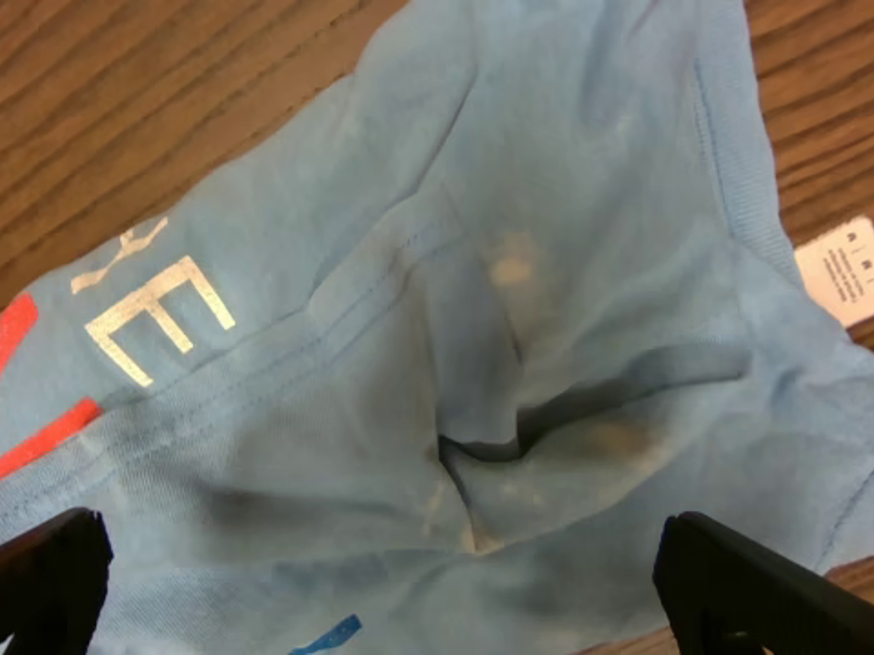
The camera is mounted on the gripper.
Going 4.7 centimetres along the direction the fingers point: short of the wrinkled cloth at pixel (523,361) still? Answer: Yep
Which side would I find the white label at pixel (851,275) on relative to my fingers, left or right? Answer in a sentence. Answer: Aligning the TCP with the white label at pixel (851,275) requires a shift to the right.
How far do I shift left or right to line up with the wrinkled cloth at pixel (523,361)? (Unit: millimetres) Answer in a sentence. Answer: Relative to the jaws, the side-to-side position of the wrinkled cloth at pixel (523,361) is 38 millimetres right.
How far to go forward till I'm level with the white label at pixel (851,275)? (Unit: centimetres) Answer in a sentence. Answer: The approach depth from the fingertips to the white label at pixel (851,275) is about 8 centimetres.
